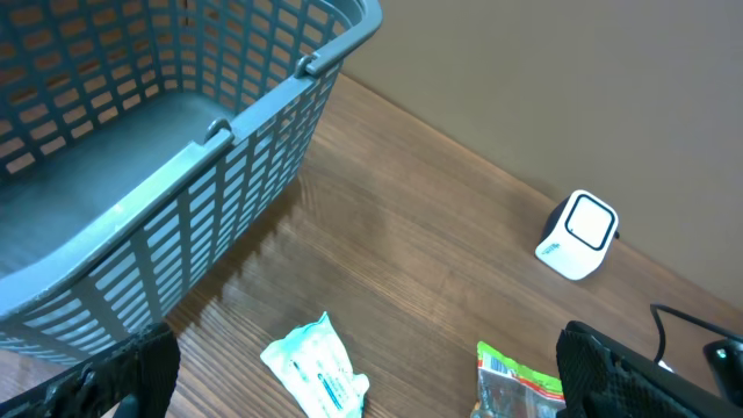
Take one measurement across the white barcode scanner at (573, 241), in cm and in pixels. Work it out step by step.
True size ≈ 13.9 cm
Endpoints: (555, 269), (601, 200)
Size in the image = √((601 − 555)² + (269 − 200)²) = 83 px
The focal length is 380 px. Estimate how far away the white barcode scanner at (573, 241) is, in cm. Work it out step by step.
Distance from the camera = focal length × true size / size in the image = 380 × 13.9 / 83 = 63.6 cm
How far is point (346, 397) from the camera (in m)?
0.395
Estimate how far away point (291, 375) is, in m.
0.397
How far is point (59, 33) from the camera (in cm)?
37.6
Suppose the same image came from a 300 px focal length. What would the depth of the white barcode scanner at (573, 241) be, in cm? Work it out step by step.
Distance from the camera = focal length × true size / size in the image = 300 × 13.9 / 83 = 50.2 cm
